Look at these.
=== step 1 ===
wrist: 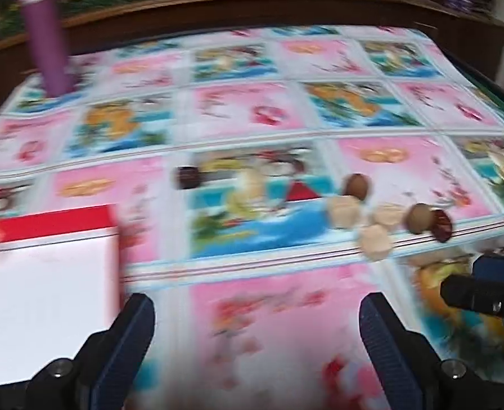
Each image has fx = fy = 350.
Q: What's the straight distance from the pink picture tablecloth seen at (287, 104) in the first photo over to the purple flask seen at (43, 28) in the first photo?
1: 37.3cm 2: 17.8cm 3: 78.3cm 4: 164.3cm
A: 1
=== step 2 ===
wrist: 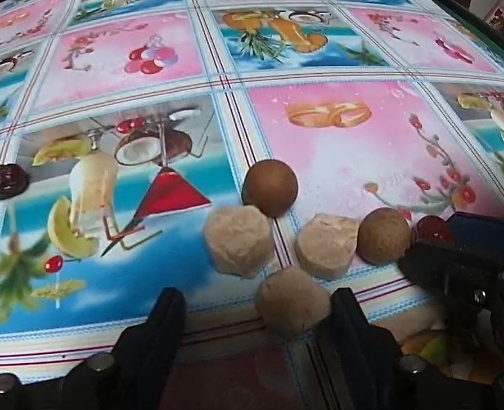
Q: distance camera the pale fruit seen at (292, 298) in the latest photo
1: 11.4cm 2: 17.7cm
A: 1
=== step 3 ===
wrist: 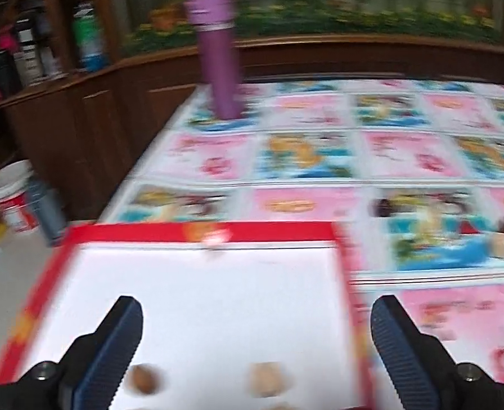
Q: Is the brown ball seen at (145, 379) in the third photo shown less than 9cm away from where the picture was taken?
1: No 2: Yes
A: 1
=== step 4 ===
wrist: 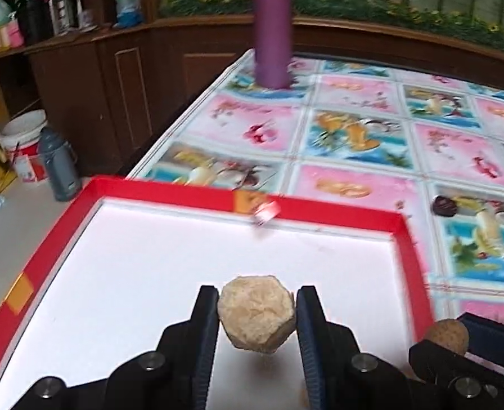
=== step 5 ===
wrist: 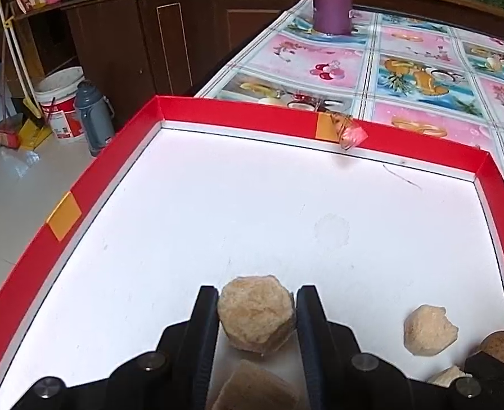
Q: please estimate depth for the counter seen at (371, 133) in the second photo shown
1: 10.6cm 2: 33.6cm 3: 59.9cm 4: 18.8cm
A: 4
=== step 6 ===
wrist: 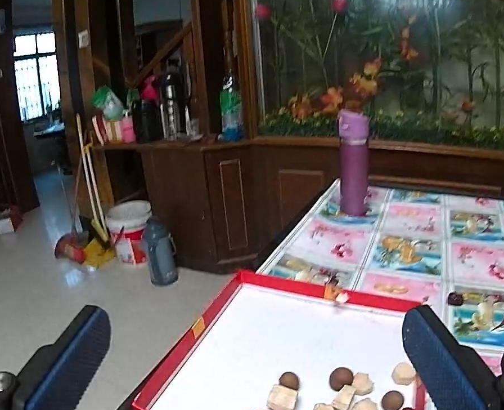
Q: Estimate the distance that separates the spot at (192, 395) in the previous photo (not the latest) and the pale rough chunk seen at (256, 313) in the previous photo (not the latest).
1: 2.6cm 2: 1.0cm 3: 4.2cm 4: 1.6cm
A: 3
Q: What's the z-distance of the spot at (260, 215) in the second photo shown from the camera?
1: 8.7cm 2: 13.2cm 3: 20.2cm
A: 2
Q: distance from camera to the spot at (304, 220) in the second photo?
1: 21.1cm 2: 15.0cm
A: 2
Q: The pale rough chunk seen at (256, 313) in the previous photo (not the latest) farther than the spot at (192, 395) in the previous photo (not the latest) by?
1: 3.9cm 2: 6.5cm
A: 1
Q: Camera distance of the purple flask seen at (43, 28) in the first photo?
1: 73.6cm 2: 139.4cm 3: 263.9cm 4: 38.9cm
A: 4
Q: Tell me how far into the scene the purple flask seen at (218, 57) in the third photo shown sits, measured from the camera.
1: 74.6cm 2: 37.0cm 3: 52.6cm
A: 3
